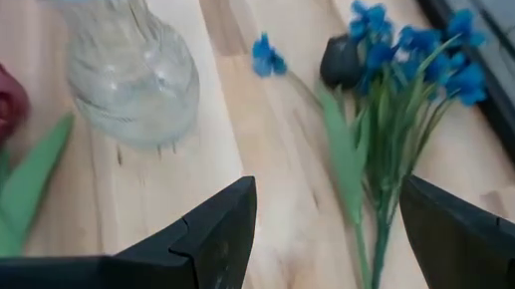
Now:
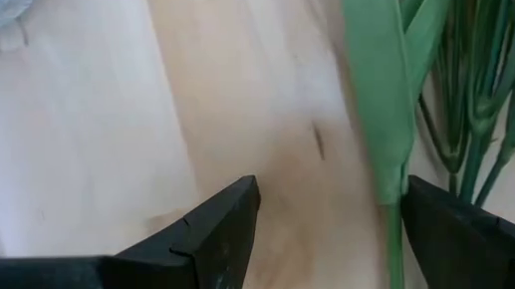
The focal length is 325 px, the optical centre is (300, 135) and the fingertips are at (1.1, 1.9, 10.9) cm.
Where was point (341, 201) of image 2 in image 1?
[328, 229]
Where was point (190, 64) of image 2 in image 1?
[255, 167]
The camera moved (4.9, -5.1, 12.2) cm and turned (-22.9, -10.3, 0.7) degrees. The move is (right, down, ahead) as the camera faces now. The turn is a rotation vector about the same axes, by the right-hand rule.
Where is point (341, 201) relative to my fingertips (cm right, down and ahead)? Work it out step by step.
Match in image 1: (328, 229)
Lens distortion: small
Without the rotation = (328, 229) rotated by (22.9, 10.3, -0.7) degrees = (388, 96)
Parallax in y = 96 - 201 = -105 px
Pixels from centre = 96 - 135 = -39 px
Depth = (focal length * move down - pixels from centre * move ahead) / parallax = (325 * (-5.1) - (-39) * 12.2) / (-105) = (-1657.5 - (-475.8)) / (-105) = -1181.7 / (-105) = 11.3 cm
Right of the camera = (x - centre x) * depth / focal length = (341 - 300) * 11.3 / 325 = 1.4 cm
Down from the camera = (y - centre y) * depth / focal length = (201 - 135) * 11.3 / 325 = 2.3 cm
Offset = (right, down, depth) - fingertips = (1.4, 2.3, 11.3) - (1.1, 1.9, 10.9) = (0.3, 0.4, 0.4) cm
Between the fingers? yes
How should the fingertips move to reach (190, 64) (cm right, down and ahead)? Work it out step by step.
Match in image 1: (255, 167)
Lens distortion: small
Without the rotation = (255, 167) rotated by (22.9, 10.3, -0.7) degrees = (313, 34)
Parallax in x = 313 - 190 = 123 px
Pixels from centre = 313 - 300 = 13 px
Depth = (focal length * move right - pixels from centre * move ahead) / parallax = (325 * 4.9 - 13 * 12.2) / 123 = (1592.5 - 158.6) / 123 = 1433.9 / 123 = 11.7 cm
Right of the camera = (x - centre x) * depth / focal length = (190 - 300) * 11.7 / 325 = -4.0 cm
Down from the camera = (y - centre y) * depth / focal length = (64 - 135) * 11.7 / 325 = -2.6 cm
Offset = (right, down, depth) - fingertips = (-4.0, -2.6, 11.7) - (1.1, 1.9, 10.9) = (-5.1, -4.5, 0.8) cm
Between the fingers? no
